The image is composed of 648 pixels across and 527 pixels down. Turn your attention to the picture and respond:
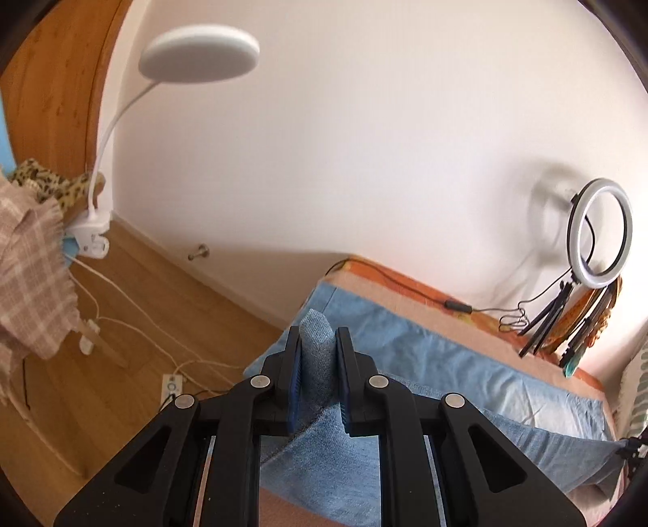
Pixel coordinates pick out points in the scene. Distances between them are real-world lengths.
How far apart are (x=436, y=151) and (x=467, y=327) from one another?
0.347m

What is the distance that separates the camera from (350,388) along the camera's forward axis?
0.248ft

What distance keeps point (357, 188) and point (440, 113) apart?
0.236m

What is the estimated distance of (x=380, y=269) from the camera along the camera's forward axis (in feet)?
1.713

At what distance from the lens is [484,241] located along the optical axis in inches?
17.22

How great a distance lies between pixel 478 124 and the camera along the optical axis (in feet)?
1.128

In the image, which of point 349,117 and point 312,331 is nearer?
point 312,331

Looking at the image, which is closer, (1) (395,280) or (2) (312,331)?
(2) (312,331)

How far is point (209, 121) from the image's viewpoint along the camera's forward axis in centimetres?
53.1

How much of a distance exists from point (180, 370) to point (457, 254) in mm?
696

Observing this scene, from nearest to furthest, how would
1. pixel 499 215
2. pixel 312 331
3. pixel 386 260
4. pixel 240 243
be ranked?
pixel 312 331, pixel 499 215, pixel 386 260, pixel 240 243

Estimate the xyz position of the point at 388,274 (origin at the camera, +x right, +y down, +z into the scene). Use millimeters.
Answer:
(147, 12, 513)

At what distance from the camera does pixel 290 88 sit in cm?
43.5

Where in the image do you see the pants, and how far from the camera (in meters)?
(425,356), 0.324 meters

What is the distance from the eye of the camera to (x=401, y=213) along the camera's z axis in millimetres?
483

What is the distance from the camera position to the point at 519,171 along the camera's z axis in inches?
13.66

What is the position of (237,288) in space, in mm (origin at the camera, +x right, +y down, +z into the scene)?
(-253, 61, 750)

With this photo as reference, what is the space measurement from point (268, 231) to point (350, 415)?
0.585 meters
